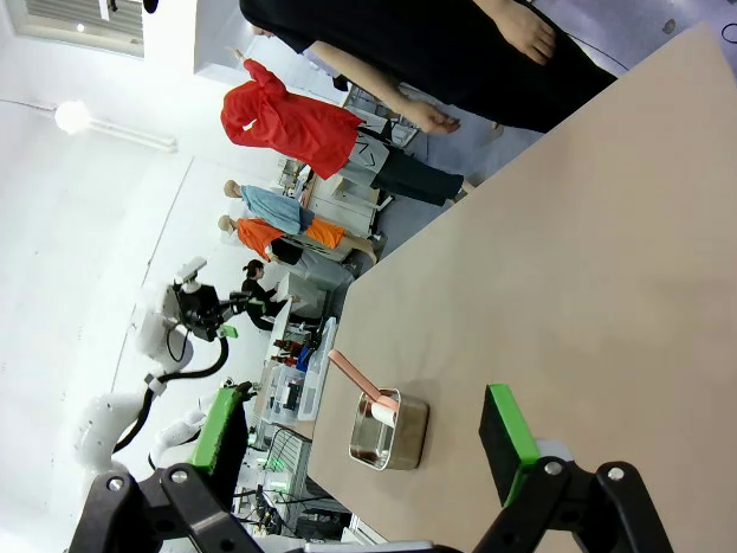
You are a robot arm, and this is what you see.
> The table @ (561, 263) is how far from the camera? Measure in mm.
452 millimetres
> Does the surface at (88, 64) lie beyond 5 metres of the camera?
no
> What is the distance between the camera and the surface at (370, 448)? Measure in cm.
73.9 centimetres
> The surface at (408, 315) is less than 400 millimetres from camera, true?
no
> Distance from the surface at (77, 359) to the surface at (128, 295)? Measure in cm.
73.8 centimetres
